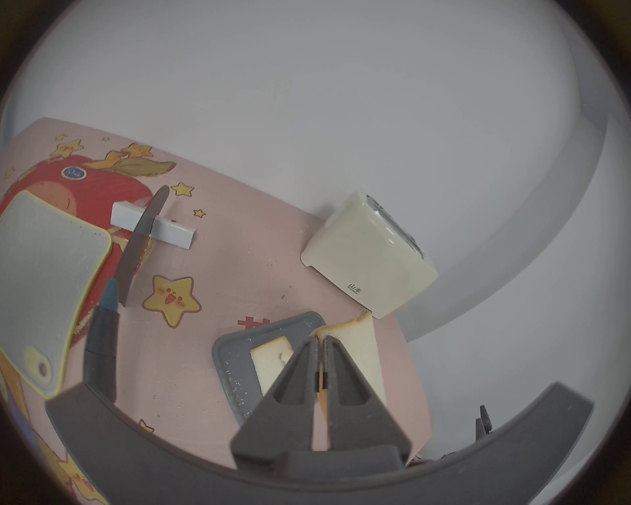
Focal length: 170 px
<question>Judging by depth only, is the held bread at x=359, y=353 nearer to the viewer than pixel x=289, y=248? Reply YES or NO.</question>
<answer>YES</answer>
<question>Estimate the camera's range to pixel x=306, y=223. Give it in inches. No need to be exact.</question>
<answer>about 16 in</answer>
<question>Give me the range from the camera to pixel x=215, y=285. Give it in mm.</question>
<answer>about 179 mm</answer>
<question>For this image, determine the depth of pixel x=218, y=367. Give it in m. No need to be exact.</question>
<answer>about 0.13 m</answer>
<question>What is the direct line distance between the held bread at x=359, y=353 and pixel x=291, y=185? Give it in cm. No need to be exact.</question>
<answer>about 39 cm</answer>
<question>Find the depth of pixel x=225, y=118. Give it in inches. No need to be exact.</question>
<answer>about 10 in</answer>
